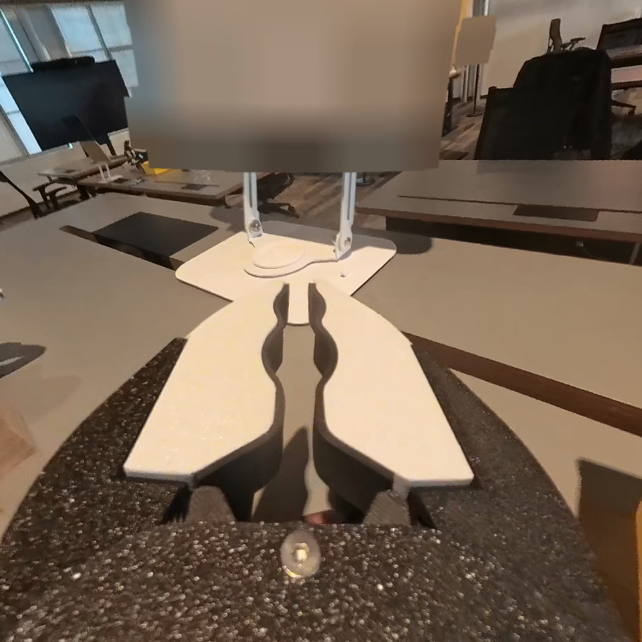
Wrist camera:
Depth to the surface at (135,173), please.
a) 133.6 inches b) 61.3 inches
a

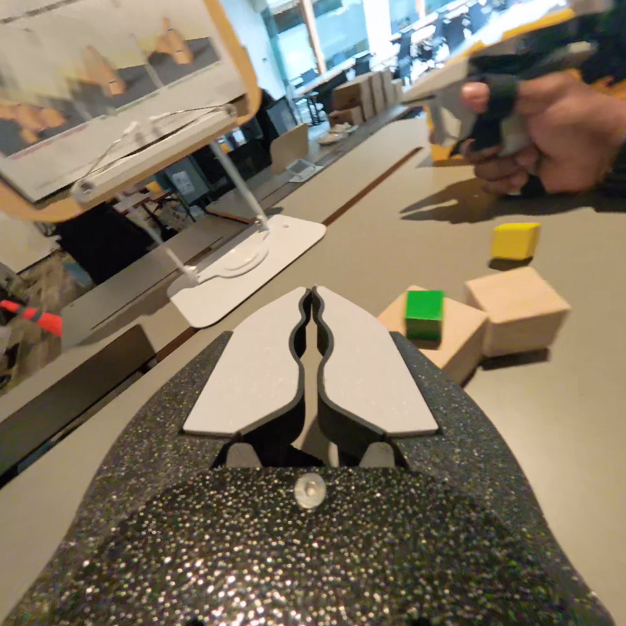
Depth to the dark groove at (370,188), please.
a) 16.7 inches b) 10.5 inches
a

